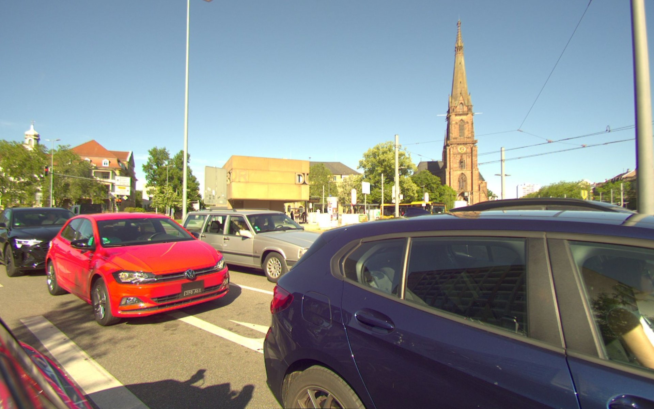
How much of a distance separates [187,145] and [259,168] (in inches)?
875

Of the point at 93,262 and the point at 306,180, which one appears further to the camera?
the point at 306,180

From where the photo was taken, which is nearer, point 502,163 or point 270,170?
point 502,163

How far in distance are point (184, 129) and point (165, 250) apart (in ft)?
42.9

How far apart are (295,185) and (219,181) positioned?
2519cm

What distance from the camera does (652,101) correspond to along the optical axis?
6.48 metres

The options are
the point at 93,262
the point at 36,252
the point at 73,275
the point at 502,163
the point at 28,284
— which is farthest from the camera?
the point at 502,163

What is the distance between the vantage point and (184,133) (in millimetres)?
16322

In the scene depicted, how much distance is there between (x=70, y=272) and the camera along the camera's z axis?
5.11m

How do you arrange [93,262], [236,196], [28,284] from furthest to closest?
[236,196] → [28,284] → [93,262]

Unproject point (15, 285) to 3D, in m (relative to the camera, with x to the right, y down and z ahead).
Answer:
(-6.33, 1.64, 7.02)

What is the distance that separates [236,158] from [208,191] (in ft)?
78.4

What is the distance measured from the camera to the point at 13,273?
25.5 ft

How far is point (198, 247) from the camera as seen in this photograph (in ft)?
16.9

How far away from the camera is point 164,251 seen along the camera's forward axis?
4771mm

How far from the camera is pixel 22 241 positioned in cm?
781

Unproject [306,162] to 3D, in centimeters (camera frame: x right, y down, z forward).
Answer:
(-187, -477, 4089)

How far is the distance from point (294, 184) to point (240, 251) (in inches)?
1306

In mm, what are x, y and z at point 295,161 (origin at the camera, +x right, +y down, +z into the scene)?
(-3102, -4839, 40342)

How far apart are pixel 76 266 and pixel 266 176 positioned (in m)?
34.5

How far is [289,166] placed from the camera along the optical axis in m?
40.1

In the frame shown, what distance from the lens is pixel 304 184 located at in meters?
41.0

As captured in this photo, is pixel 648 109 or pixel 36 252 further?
pixel 36 252
